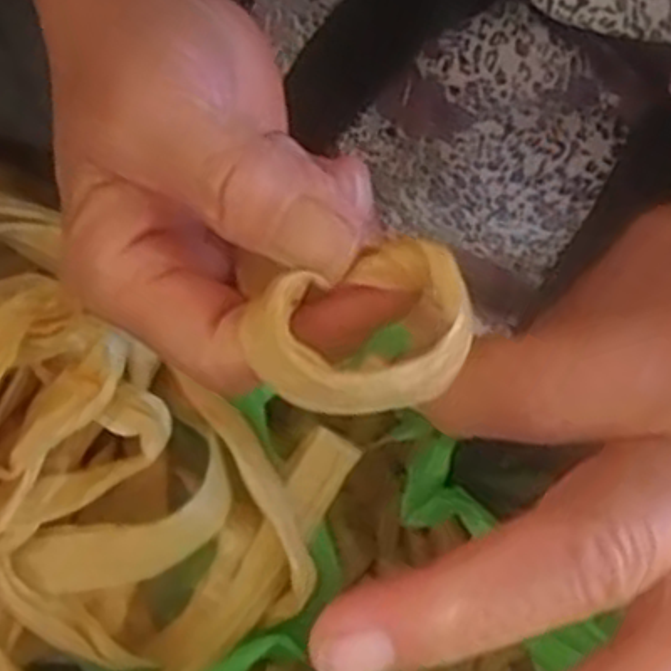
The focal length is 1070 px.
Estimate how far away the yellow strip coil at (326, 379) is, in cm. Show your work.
Opposite edges: (238, 327), (476, 327)
True span: about 4.6 cm
Span in the image = 476 - 238 = 238 px
Distance from the camera = focal length * true span / span in the image = 1070 * 4.6 / 238 = 20.7 cm
